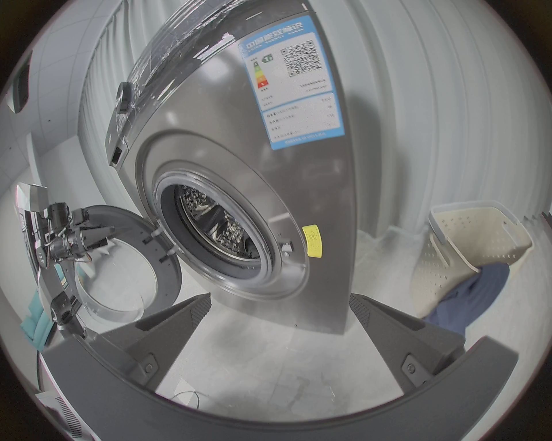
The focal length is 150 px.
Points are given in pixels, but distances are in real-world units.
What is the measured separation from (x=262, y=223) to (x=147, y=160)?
0.27 metres

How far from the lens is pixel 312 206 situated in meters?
0.16

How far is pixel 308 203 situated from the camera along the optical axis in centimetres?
15.8

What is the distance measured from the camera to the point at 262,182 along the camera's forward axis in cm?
16.5

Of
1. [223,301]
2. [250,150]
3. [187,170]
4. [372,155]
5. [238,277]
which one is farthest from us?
[223,301]

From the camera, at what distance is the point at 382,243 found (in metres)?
0.68

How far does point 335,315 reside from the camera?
1.003 feet

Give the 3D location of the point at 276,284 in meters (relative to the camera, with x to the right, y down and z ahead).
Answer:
(0.001, 0.140, 0.308)

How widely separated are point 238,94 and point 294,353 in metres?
0.67

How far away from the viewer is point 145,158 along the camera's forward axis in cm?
22.0

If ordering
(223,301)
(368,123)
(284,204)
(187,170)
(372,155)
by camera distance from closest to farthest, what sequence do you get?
(284,204) < (187,170) < (368,123) < (372,155) < (223,301)

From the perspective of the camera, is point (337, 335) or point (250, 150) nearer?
point (250, 150)

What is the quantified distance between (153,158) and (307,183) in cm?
27.8

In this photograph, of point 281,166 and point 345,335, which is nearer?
point 281,166

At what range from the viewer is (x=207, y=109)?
126 millimetres

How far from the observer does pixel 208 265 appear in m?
0.41

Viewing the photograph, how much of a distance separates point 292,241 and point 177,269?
42.3 cm

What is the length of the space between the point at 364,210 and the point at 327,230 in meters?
0.67

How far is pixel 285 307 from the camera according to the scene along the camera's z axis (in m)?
0.36

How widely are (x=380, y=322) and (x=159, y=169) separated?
35.9cm

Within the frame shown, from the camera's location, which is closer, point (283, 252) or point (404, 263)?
point (283, 252)

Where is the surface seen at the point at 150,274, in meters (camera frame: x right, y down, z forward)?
(-0.393, 0.170, 0.362)

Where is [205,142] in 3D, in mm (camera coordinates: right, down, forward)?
(-85, -94, 156)
